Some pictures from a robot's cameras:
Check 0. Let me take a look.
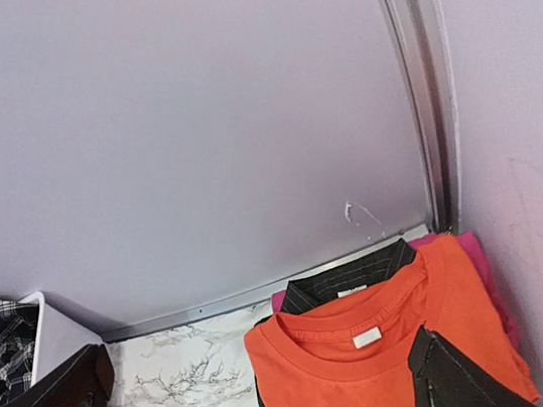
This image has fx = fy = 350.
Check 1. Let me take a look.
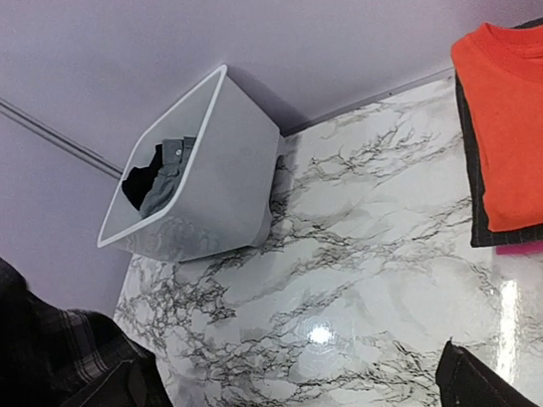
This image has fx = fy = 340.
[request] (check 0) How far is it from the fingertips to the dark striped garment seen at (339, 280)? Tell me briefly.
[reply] Approximately 0.299 meters.
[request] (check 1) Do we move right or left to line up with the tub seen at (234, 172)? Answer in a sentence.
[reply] I'd say left.
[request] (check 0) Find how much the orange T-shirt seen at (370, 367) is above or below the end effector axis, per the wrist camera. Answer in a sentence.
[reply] Go 0.175 meters down.
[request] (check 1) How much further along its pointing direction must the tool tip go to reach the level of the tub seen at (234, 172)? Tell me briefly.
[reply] 0.386 meters.
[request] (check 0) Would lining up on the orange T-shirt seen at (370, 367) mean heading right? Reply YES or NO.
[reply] YES.
